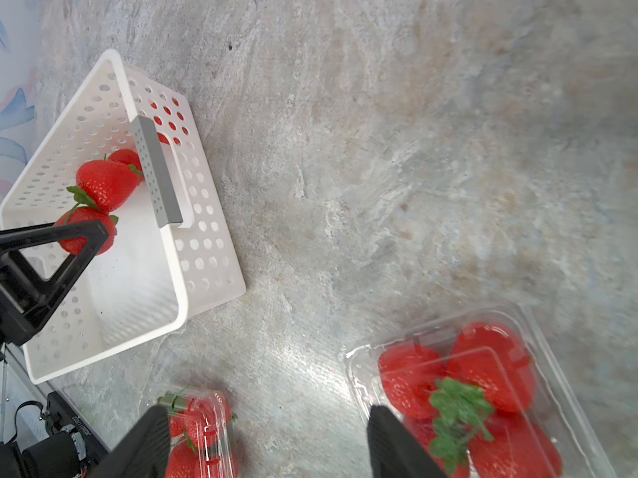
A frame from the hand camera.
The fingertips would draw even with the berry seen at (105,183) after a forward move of 179 mm.
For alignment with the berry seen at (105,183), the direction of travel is left.
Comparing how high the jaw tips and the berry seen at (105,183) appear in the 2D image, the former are lower.
